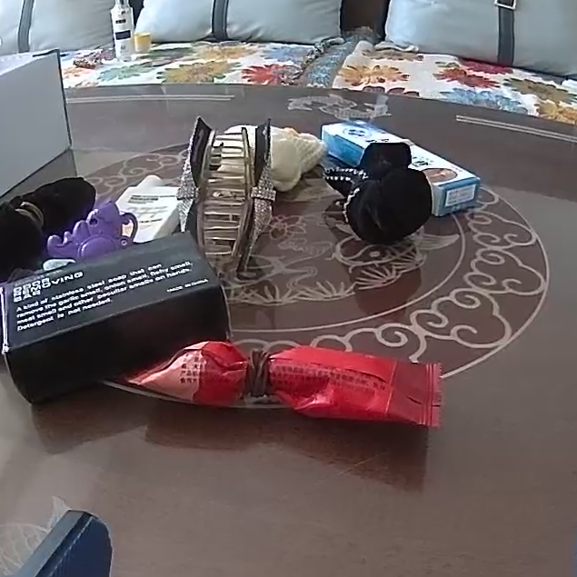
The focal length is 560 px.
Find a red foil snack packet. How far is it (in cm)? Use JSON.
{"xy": [318, 382], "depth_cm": 22.0}
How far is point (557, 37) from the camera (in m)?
1.094
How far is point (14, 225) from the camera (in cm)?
29.0
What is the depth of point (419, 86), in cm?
91.0
